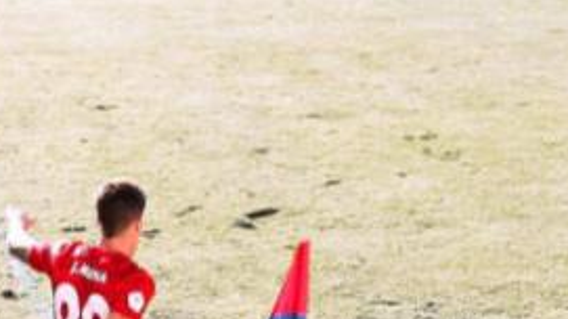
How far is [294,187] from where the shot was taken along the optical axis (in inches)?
448

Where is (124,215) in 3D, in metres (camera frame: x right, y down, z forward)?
(-0.57, 0.20, 5.57)

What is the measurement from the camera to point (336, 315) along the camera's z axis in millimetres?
9018

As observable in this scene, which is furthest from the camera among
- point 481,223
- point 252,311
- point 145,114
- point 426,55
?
point 426,55

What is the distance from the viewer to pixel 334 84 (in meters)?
14.5

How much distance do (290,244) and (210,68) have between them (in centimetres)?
508

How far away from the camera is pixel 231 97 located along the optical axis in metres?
13.9

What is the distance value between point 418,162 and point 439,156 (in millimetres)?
256

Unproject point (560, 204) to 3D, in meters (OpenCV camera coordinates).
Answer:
(1.92, 0.31, 11.15)

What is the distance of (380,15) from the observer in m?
17.7

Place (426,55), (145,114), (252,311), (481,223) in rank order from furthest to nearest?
(426,55)
(145,114)
(481,223)
(252,311)

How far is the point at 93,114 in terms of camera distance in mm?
13323

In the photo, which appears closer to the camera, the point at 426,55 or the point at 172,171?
the point at 172,171

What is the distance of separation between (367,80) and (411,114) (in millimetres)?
1263

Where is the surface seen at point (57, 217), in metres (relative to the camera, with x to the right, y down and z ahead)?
(-1.54, 0.39, 10.57)

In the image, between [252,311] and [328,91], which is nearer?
[252,311]

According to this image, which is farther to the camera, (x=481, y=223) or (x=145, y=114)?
(x=145, y=114)

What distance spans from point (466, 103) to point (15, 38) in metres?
5.04

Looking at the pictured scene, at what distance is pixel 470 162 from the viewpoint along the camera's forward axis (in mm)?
12108

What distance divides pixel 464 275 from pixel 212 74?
5600mm

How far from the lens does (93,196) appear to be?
10998 millimetres

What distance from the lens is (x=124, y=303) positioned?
5507mm

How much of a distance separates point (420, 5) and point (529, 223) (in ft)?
25.9
